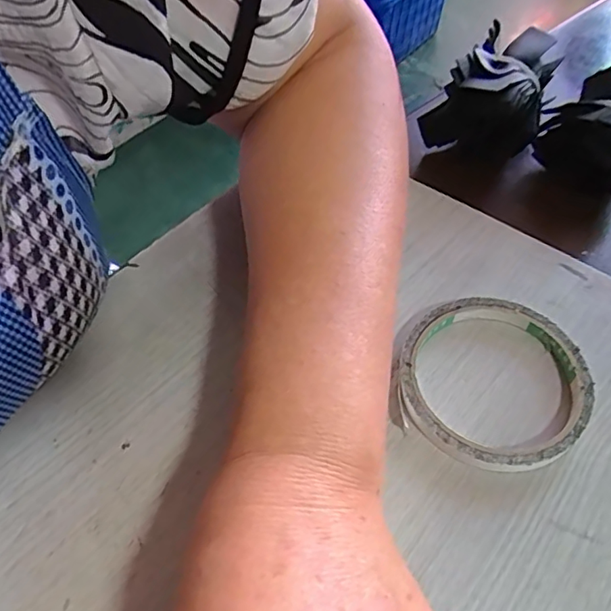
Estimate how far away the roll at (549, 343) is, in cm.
24.6
